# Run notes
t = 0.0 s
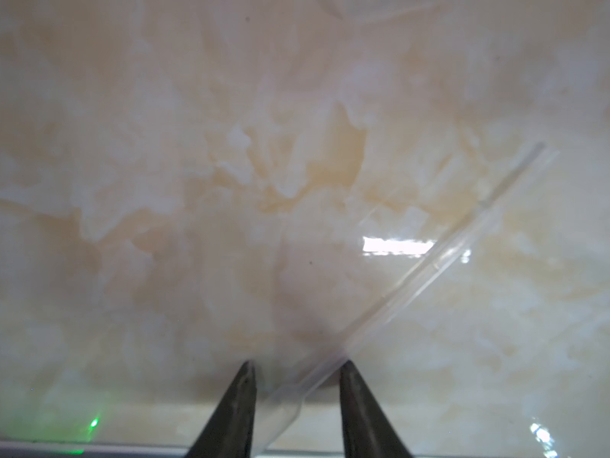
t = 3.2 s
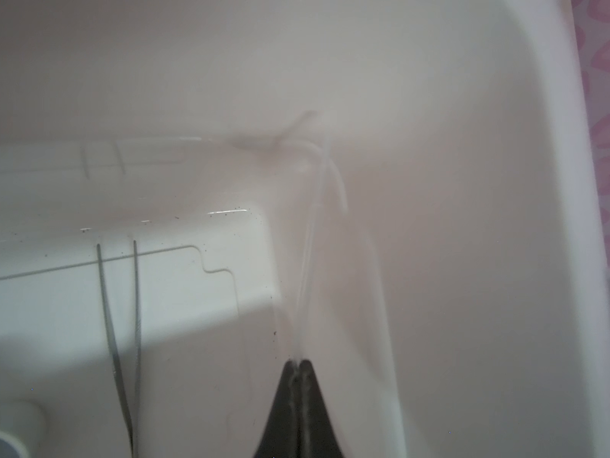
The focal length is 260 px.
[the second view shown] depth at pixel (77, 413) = 14.9 centimeters
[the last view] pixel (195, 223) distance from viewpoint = 17.9 centimeters
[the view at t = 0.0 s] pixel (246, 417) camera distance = 7.6 centimeters
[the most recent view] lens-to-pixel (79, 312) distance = 15.1 centimeters
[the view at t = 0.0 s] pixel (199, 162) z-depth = 7.1 centimeters
